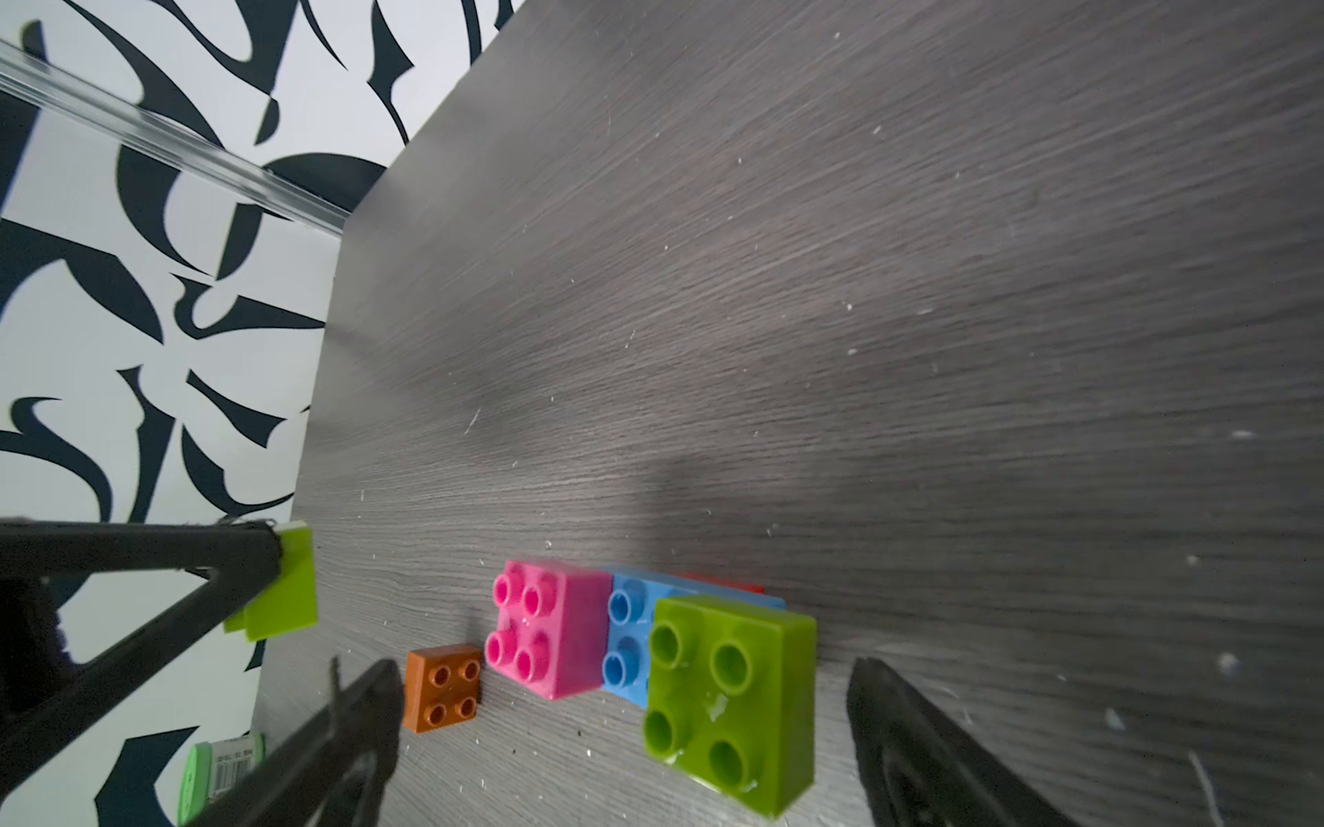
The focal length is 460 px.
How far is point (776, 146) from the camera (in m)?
0.183
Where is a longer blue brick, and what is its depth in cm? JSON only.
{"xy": [641, 587], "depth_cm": 12.6}
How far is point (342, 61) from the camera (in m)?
0.494
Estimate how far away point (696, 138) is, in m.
0.215
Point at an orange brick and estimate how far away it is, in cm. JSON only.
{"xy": [443, 670], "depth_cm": 23.5}
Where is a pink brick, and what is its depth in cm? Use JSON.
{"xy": [545, 647], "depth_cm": 13.0}
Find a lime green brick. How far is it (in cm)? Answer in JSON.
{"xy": [728, 719], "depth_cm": 9.2}
